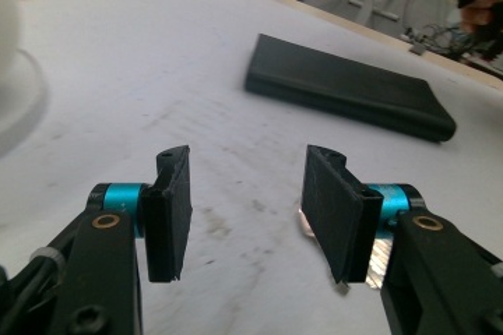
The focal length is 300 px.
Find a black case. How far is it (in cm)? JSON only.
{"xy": [298, 74], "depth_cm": 27.5}
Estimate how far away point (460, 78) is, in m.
0.396
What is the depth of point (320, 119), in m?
0.266
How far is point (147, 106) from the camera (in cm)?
23.6
